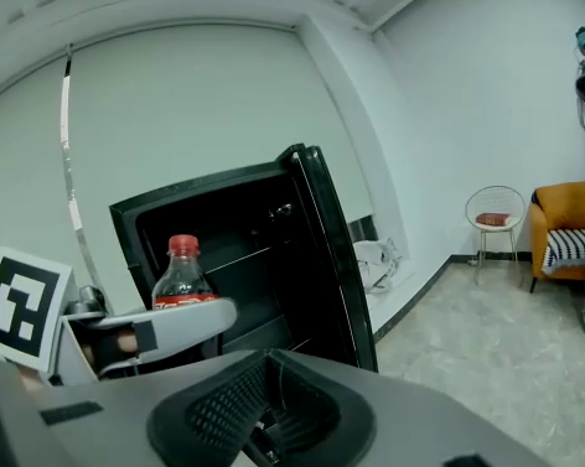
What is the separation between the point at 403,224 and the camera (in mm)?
1259

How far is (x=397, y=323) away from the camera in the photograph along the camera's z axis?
1.165 metres

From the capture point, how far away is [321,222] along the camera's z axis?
0.387 metres

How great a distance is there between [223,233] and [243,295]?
0.230 metres

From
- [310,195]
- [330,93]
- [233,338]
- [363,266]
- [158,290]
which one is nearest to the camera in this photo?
[158,290]

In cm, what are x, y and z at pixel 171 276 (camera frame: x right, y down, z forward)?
(-10.7, 3.6, 14.3)

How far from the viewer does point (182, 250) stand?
0.162 m

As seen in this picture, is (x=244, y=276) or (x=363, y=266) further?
(x=363, y=266)

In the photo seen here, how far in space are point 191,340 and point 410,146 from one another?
1.946 metres

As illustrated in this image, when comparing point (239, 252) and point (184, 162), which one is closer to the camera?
point (239, 252)

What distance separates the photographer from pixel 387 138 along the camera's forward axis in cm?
127.8

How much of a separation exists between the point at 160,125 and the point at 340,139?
3.787 feet

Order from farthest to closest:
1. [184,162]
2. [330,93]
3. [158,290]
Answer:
[330,93] → [184,162] → [158,290]

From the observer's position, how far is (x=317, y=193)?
1.234 feet

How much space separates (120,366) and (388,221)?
1526 mm

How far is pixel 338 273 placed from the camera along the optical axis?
38.7 centimetres

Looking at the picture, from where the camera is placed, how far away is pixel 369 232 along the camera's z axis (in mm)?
1441

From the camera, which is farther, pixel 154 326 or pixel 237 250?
pixel 237 250

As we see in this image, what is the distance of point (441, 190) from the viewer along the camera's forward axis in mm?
1744

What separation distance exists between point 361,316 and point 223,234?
491 millimetres

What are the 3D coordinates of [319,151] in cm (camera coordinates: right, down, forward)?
(5.4, -16.5, 37.1)

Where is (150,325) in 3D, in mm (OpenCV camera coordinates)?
(-88, 54, 87)

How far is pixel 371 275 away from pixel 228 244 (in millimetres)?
836
